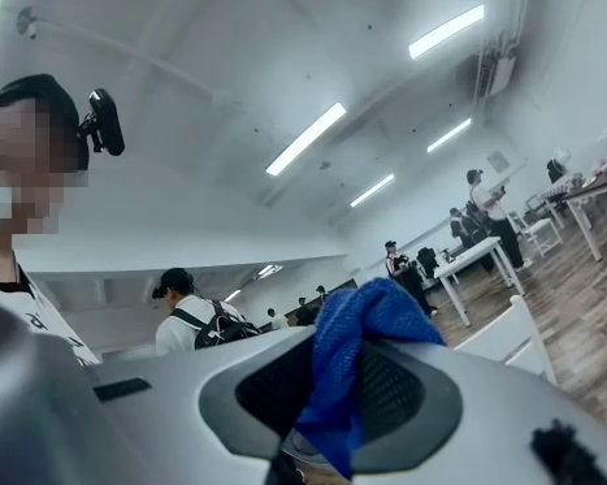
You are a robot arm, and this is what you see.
(1) Along the viewing direction, how far away is the spot at column 321, row 219 (m)?
Solution: 5.41 m
(2) Camera-to-cloth seen at column 341, row 377 range (m)?
Solution: 0.08 m
(3) In this image, which is closer: the spot at column 189, row 320 or the spot at column 328, row 271?
Solution: the spot at column 189, row 320
(4) What is the true 3D distance from the spot at column 226, row 247 to the cloth seen at column 341, row 377 (m)?
Solution: 3.02 m
(5) Tell which is farther away: the spot at column 177, row 324 or the spot at column 242, row 206.
Solution: the spot at column 242, row 206
(6) The spot at column 226, row 247 is how far from the camera (m)?
Solution: 2.88 m
(7) What is the depth value of the spot at column 456, row 144 (m)?
Solution: 3.71 m
(8) I'd like to know the distance between the spot at column 321, row 219 and the spot at column 328, row 271. (in m)
Solution: 1.53 m
